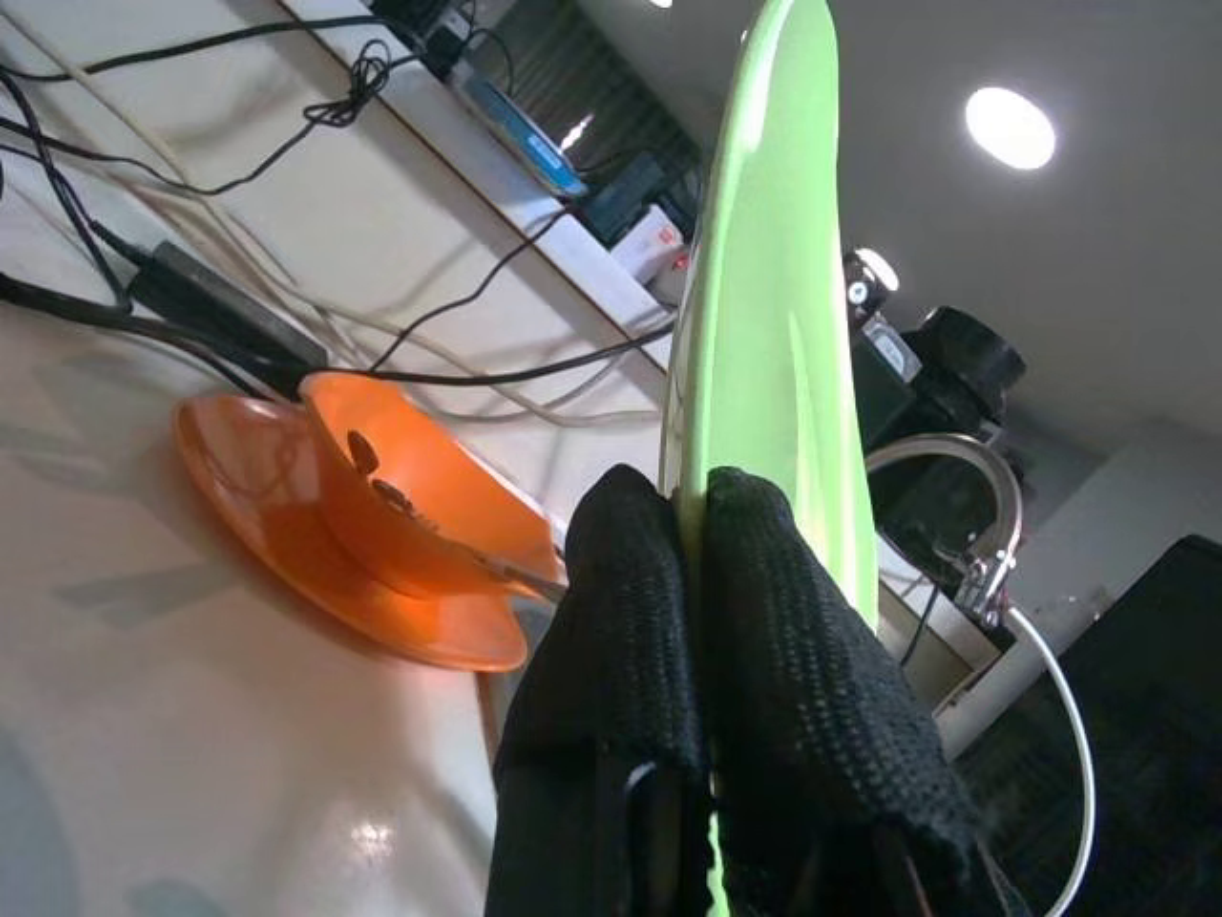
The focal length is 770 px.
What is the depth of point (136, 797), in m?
0.216
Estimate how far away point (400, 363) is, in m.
0.598
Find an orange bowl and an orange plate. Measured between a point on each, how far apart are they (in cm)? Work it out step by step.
Orange bowl: pixel (375, 501), depth ≈ 36.6 cm
Orange plate: pixel (249, 449), depth ≈ 41.4 cm
Offset in the image plane ≈ 8.7 cm
Depth offset = 41.4 − 36.6 = 4.8 cm
Total distance = √(offset in the image plane² + depth offset²) = √(8.7² + 4.8²) = 9.9 cm
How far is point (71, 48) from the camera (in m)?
0.481
